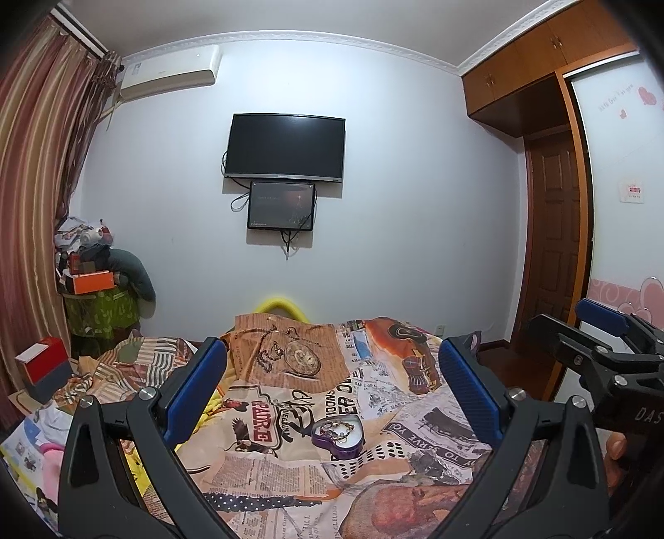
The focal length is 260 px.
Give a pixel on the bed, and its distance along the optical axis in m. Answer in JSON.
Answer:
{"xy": [291, 469], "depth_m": 0.319}

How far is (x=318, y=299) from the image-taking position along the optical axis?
64.71 inches

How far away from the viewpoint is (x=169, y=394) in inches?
2.68

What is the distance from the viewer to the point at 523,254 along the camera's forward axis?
181.6 centimetres

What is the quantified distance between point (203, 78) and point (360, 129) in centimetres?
118.5

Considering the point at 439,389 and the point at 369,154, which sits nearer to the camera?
the point at 439,389

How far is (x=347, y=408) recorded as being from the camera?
1.655 ft

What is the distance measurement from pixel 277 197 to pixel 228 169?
1.169ft

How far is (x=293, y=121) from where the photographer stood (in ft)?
4.547

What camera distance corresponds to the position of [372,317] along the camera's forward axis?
67.91 inches

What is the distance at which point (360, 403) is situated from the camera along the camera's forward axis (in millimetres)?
525

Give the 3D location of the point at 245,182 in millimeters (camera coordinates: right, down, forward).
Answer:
(-548, -528, 1465)

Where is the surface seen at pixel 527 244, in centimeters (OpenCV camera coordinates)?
(172.3, -19.7, 177.2)

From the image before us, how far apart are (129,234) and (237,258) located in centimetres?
85.8

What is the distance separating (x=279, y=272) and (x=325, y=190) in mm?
591

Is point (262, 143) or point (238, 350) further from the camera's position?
point (262, 143)

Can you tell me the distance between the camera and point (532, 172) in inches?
64.42

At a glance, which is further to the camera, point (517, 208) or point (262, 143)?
point (517, 208)
